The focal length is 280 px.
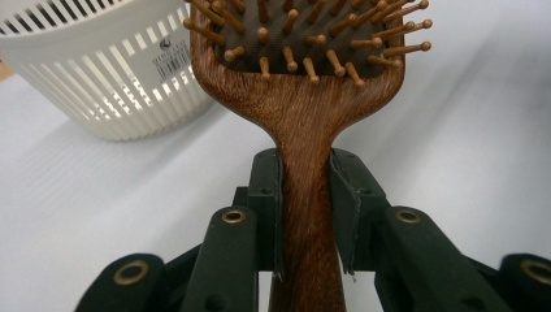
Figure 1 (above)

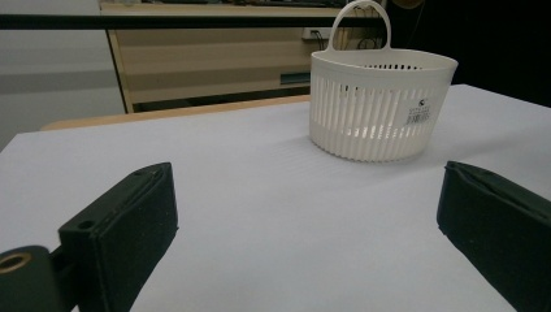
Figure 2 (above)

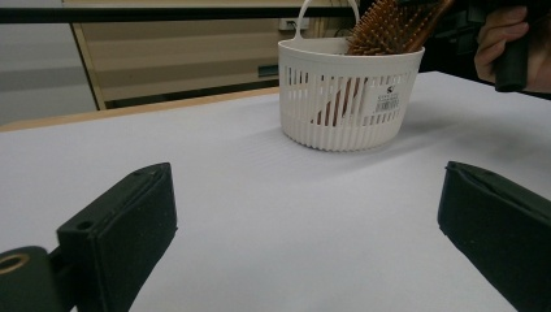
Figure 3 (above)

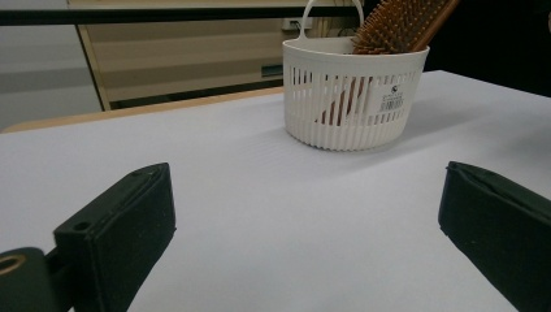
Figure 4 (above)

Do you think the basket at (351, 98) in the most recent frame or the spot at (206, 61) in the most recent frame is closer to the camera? I'd say the basket at (351, 98) in the most recent frame.
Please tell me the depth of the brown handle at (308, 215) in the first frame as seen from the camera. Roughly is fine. Somewhere near 8 cm.
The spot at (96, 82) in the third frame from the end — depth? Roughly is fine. It's 120 cm away.
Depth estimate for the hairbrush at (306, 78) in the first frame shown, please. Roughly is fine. The camera is 9 cm from the hairbrush at (306, 78) in the first frame shown.
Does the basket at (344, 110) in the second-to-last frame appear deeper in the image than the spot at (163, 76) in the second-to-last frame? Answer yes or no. No.
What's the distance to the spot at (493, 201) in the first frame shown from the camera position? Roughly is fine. Maybe 17 cm.
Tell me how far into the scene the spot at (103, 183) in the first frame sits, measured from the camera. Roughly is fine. Roughly 21 cm from the viewpoint.
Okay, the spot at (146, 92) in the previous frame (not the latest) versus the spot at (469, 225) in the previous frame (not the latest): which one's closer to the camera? The spot at (469, 225) in the previous frame (not the latest) sits closer.
